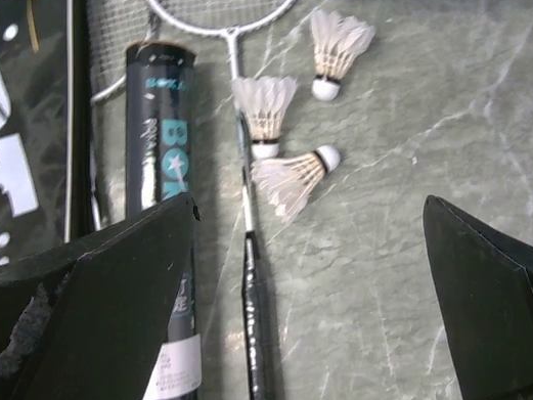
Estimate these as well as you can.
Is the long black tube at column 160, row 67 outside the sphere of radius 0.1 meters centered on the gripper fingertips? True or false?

true

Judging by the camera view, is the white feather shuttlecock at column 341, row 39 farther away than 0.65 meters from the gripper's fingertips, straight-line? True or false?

false

